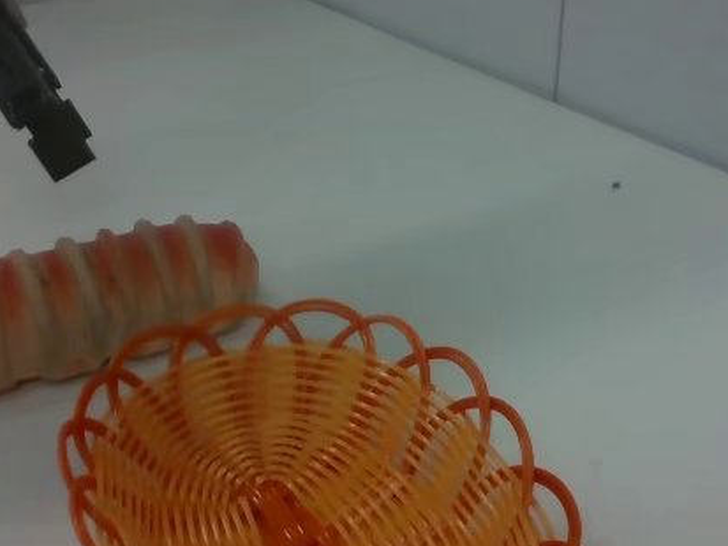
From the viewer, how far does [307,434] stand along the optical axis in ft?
1.148

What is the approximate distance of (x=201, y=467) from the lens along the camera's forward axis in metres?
0.339

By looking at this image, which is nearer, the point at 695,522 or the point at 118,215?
the point at 695,522

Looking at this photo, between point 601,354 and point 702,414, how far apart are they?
0.049 m

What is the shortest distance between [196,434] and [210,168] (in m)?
0.272

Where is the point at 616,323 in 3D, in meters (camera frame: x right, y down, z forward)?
(0.103, 0.021, 0.439)

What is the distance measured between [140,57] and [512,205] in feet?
1.141

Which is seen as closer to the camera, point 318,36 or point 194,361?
point 194,361

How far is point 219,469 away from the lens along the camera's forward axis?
1.120 ft

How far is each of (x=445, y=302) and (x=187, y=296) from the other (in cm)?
11.2

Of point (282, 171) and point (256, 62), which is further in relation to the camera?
point (256, 62)

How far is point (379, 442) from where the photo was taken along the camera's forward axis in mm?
342

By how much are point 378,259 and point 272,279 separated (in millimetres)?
50

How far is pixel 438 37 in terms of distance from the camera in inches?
29.76

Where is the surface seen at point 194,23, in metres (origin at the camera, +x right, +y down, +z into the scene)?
(-0.131, -0.193, 0.836)

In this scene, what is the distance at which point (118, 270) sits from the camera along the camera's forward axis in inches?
16.25

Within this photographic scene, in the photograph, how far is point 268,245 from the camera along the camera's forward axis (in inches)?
19.95

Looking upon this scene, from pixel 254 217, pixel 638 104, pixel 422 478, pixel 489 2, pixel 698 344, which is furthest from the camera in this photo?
pixel 489 2

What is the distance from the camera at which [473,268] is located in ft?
1.583

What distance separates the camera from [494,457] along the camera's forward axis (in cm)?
31.3

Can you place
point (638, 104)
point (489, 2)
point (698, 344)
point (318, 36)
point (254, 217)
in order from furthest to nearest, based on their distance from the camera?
point (318, 36) > point (489, 2) > point (638, 104) > point (254, 217) > point (698, 344)

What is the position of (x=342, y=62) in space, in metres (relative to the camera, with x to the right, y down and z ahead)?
(-0.015, -0.145, 0.744)

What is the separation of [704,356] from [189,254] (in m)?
0.205
